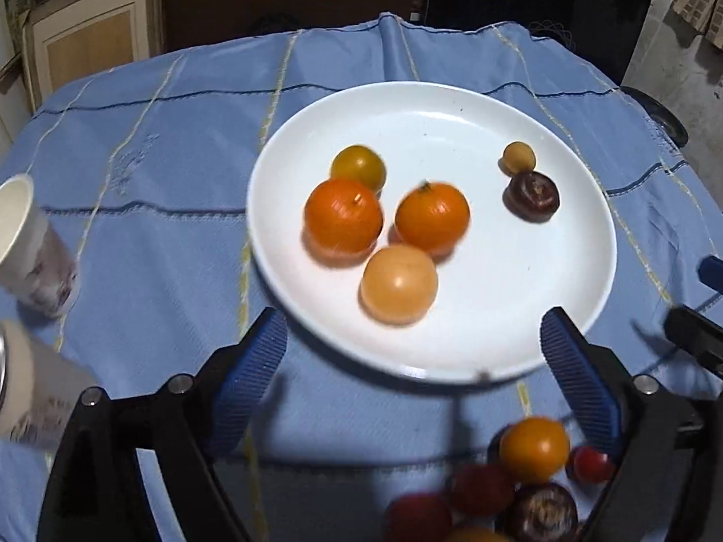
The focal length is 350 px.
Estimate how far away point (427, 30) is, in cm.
45.7
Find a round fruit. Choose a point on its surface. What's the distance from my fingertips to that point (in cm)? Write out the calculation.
Where the fingertips would meet: pixel (411, 310), depth ≈ 13.1 cm
Round fruit: pixel (400, 274), depth ≈ 18.2 cm
Ahead = object depth − fingertip depth = 18.2 − 13.1 = 5.1 cm
Right of the fingertips ≈ -0.6 cm
Down from the fingertips ≈ -0.6 cm
Total distance = √(ahead² + right² + down²) = √(5.1² + (-0.6)² + (-0.6)²) = 5.2 cm
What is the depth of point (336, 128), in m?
0.27
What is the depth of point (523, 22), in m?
1.07
